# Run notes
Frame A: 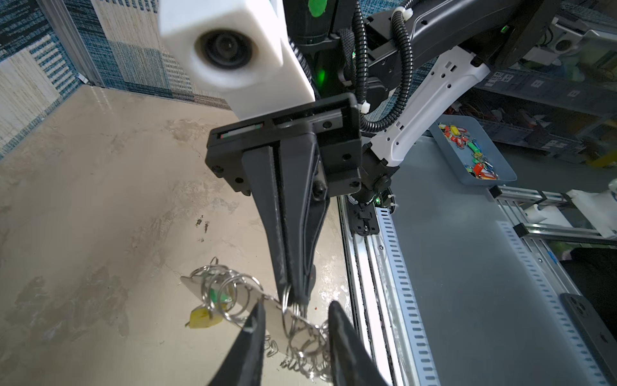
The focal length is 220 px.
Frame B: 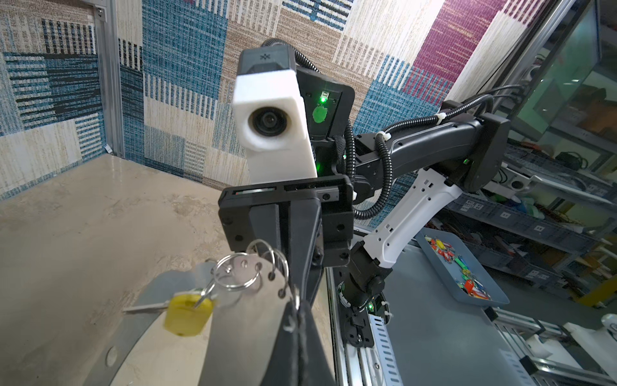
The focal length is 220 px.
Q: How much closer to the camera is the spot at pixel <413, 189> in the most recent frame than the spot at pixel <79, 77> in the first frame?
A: 20cm
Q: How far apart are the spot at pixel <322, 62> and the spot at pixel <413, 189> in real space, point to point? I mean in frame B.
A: 39cm
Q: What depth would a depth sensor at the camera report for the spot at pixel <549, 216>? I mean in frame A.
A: 67cm
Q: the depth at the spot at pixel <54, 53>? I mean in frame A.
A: 54cm
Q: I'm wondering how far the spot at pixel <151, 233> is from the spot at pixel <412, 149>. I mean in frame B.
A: 55cm
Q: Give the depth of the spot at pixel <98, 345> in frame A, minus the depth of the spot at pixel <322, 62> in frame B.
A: -27cm
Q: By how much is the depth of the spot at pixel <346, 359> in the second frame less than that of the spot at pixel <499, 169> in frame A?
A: 29cm
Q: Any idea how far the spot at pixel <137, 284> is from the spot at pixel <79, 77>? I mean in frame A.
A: 62cm
